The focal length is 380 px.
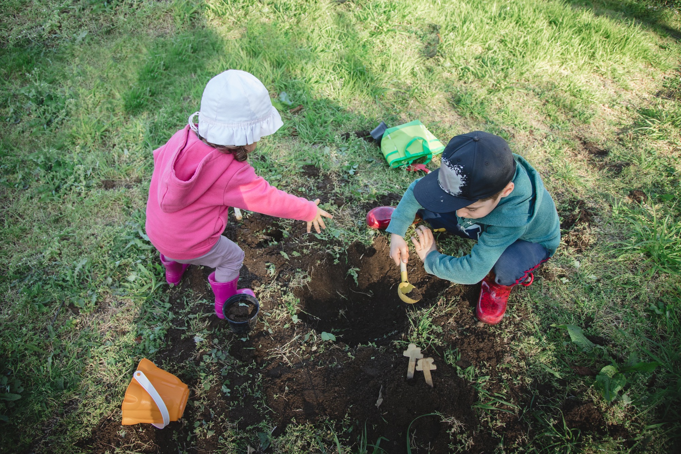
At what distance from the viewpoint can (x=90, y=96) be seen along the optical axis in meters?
3.63

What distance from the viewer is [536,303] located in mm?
2379

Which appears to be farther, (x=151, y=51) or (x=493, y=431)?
(x=151, y=51)

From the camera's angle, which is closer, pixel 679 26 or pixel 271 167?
pixel 271 167

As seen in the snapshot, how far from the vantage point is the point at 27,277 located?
100 inches

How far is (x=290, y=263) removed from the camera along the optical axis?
254 cm

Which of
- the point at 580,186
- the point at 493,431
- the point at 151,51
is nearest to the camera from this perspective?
the point at 493,431

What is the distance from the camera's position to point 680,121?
132 inches

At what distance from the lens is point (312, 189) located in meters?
2.99

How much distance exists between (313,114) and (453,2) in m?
2.39

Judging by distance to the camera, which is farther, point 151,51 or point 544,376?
point 151,51

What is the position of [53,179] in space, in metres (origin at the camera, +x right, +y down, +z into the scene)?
(-2.35, -0.39, 3.10)

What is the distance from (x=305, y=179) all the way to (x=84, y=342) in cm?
183

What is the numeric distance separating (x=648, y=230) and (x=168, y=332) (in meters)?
3.30

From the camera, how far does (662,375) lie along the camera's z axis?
2.03 m

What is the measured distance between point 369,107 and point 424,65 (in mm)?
888

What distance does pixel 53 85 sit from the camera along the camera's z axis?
3715mm

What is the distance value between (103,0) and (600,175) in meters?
5.34

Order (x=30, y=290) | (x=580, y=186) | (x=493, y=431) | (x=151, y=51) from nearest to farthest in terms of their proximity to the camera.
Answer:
(x=493, y=431) → (x=30, y=290) → (x=580, y=186) → (x=151, y=51)

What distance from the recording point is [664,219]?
2672 millimetres

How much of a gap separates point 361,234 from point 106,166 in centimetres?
225

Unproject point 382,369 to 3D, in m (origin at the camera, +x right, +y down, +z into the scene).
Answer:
(0.23, 0.77, 2.04)

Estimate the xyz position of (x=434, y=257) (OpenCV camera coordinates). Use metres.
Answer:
(0.53, 0.17, 2.12)
